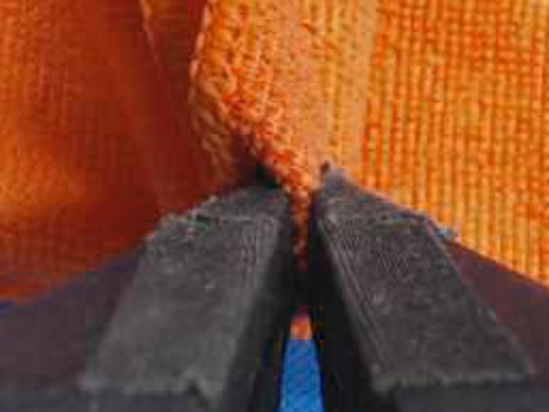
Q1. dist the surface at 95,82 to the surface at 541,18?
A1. It comes to 6.5 centimetres.

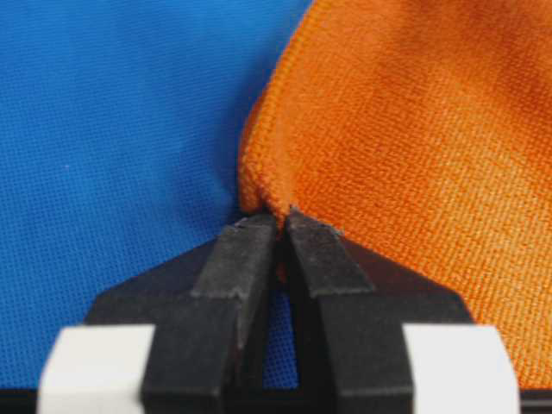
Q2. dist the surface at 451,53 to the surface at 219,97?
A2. It comes to 7.9 centimetres.

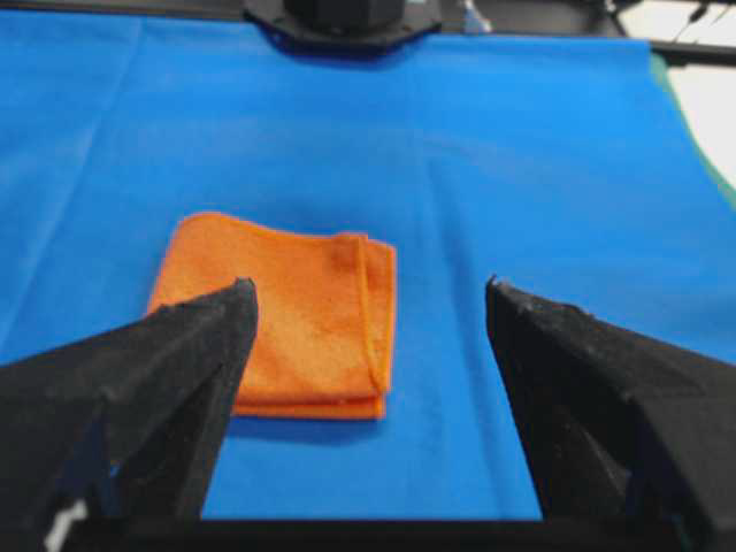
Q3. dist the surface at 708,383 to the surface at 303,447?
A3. It comes to 31.8 centimetres.

